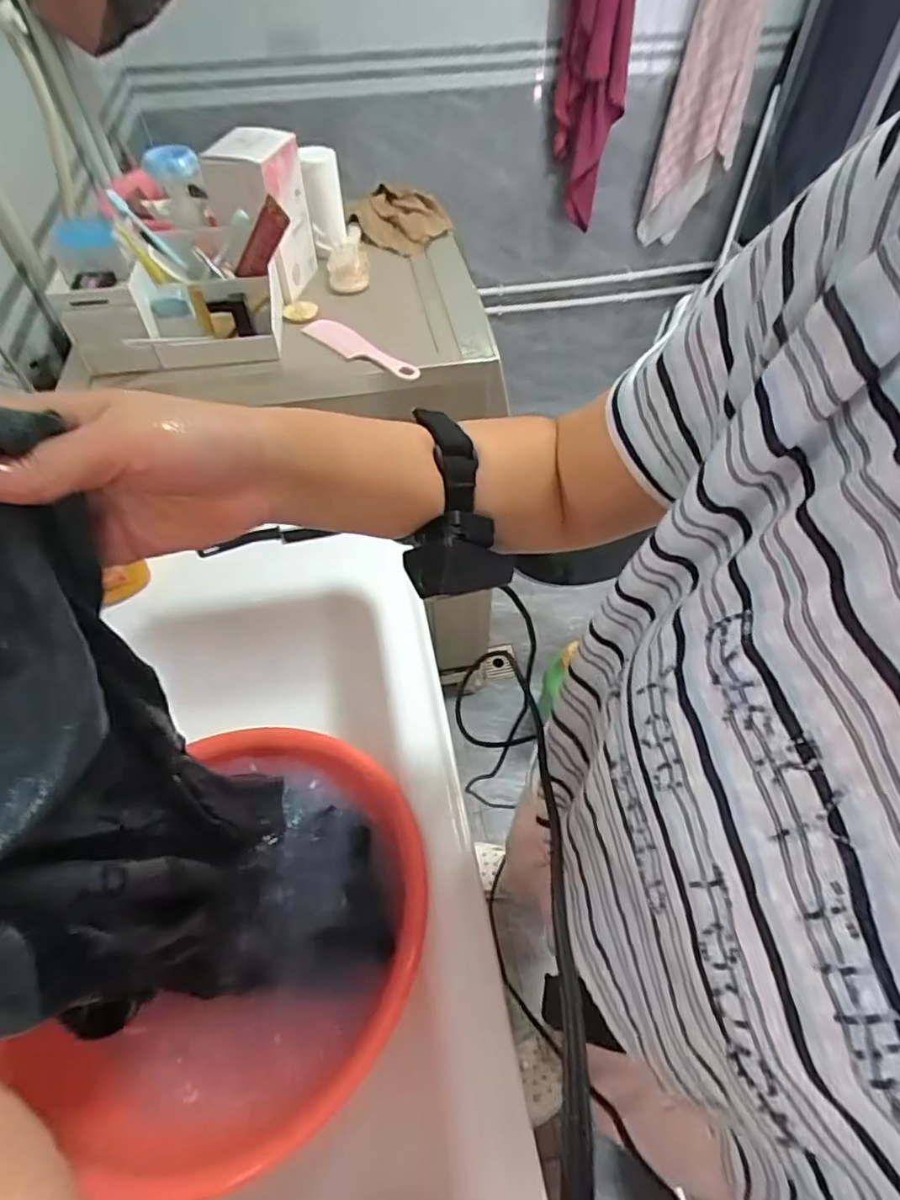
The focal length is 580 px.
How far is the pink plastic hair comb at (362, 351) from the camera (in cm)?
80.5
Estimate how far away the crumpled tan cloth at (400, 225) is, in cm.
98.6
